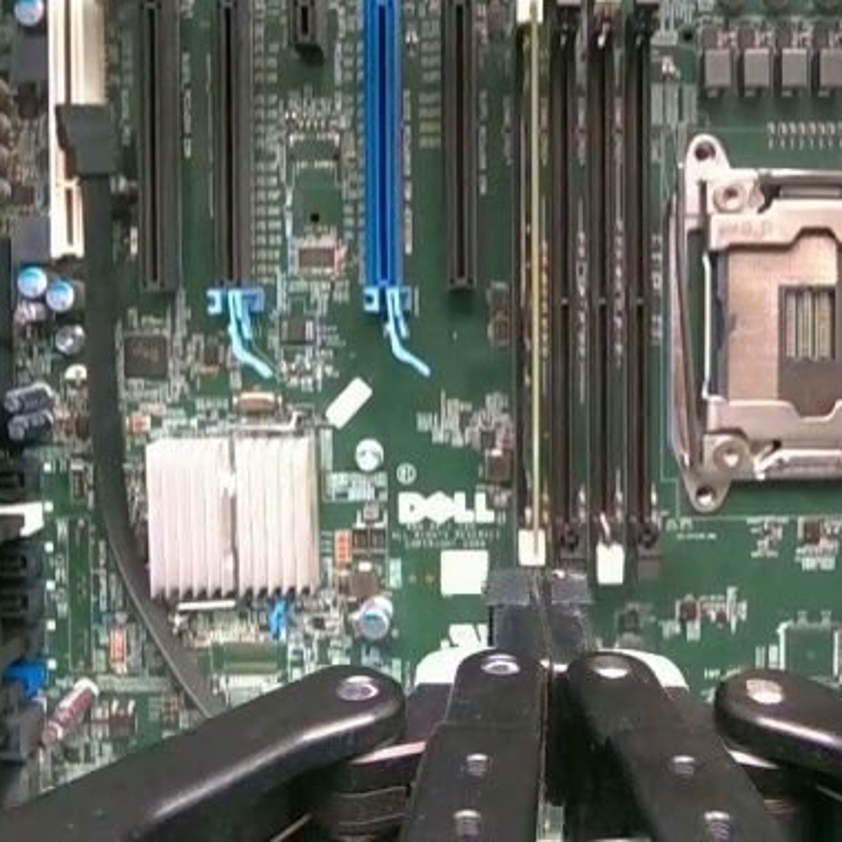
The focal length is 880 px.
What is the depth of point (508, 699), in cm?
9.9
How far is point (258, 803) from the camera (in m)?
0.09
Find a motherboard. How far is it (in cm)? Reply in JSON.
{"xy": [552, 244], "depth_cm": 24.1}
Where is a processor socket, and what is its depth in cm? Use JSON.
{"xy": [803, 271], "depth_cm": 24.0}
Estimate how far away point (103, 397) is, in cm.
23.9
